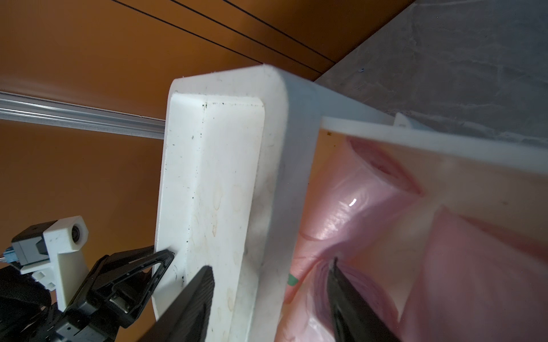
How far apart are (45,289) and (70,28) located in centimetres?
34.8

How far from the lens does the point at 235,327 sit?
0.11 metres

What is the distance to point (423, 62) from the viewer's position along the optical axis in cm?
25.0

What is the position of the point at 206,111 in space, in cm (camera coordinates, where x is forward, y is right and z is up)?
(22.6, -7.3, 6.2)

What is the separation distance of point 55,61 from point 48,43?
48 mm

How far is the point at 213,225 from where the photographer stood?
0.632 ft

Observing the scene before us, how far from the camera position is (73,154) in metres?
0.48

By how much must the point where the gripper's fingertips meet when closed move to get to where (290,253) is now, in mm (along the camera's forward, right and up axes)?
(4, 11, 9)

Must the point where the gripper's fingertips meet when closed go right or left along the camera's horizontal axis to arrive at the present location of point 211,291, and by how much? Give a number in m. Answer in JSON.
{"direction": "left", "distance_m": 0.029}

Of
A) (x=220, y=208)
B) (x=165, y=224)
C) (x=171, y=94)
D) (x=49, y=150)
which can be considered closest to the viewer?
(x=220, y=208)

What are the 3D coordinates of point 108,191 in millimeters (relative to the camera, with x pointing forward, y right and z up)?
(507, -423, -60)

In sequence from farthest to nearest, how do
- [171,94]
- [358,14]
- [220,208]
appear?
[358,14] > [171,94] > [220,208]

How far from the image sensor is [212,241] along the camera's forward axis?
7.56 inches

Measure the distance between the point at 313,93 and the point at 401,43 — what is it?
0.927 feet

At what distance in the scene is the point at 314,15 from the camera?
312 millimetres

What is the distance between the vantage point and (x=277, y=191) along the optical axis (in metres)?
0.09

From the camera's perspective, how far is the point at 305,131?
0.09m

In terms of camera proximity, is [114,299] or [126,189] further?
[126,189]

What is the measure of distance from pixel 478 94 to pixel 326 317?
26.9 cm

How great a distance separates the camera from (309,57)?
1.286 feet

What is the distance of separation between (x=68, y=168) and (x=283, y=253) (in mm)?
630

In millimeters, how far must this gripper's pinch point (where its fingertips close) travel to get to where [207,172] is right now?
143

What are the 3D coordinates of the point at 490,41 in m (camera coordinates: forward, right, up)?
(0.202, 0.234, 0.124)

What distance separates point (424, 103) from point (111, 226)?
0.69 meters

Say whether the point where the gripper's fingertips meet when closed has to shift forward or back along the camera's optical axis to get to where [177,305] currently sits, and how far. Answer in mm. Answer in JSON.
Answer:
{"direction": "back", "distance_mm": 26}

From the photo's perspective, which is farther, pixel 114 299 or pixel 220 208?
pixel 114 299

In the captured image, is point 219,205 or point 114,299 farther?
point 114,299
